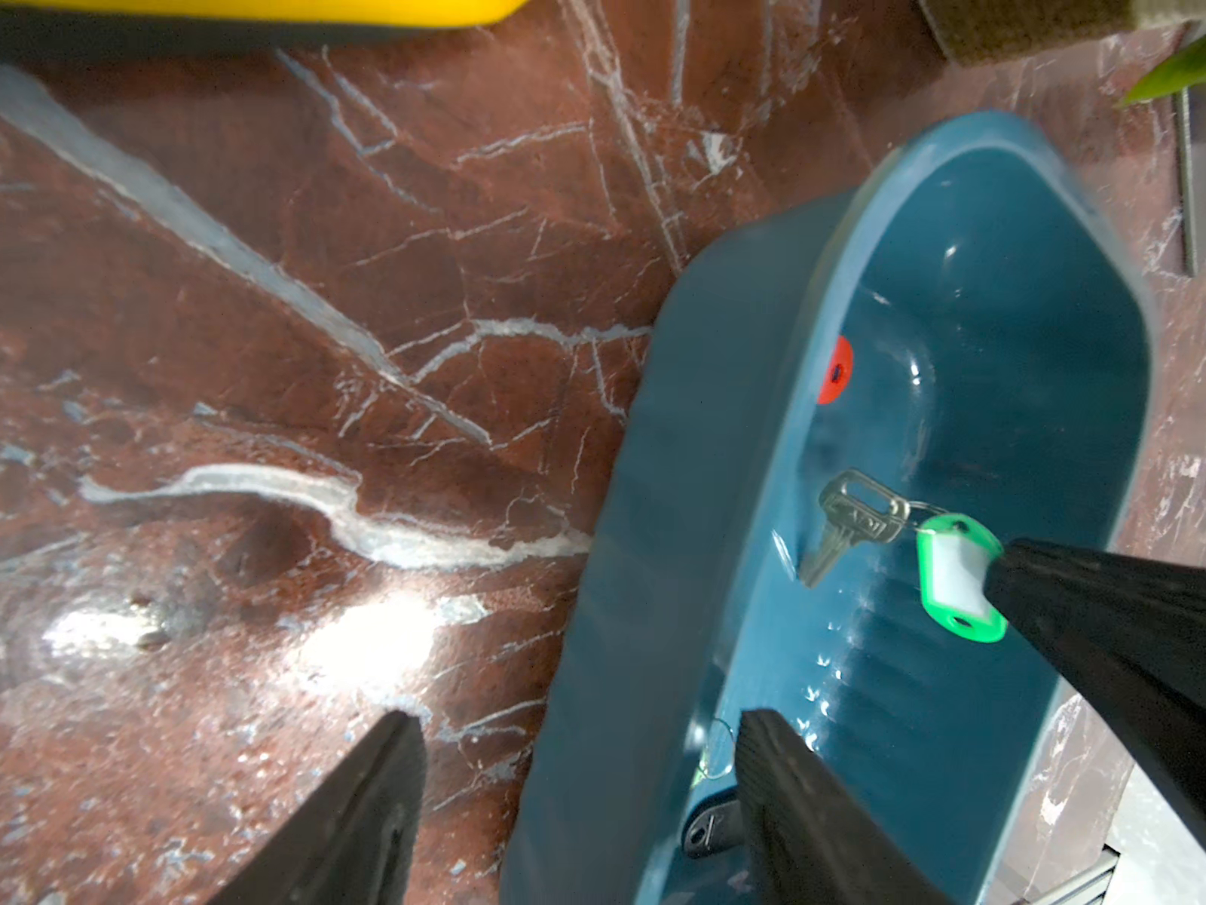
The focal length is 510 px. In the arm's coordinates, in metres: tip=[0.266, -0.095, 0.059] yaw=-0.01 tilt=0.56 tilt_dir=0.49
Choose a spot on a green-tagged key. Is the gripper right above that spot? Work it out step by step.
Green-tagged key: at (961, 548)
Going straight down, the gripper lands at: (491, 615)
Offset right in the picture ≈ 0.121 m
Offset up in the picture ≈ 0.013 m
Picture right, in the arm's axes = (cos(yaw), sin(yaw)) = (cos(-0.01), sin(-0.01)) = (1.000, -0.010)
Picture up, in the arm's axes = (-sin(yaw), cos(yaw)) = (0.010, 1.000)
Move = offset right × picture right + offset up × picture up = 0.121 × (1.000, -0.010) + 0.013 × (0.010, 1.000) = (0.121, 0.012) m
Target = tip + move = (0.266, -0.095) + (0.121, 0.012) = (0.387, -0.083) m
Distance to move = √(0.121² + 0.012²) = 0.122 m
Lined up (within 0.02 m)? 0.122 ≥ 0.02, so no
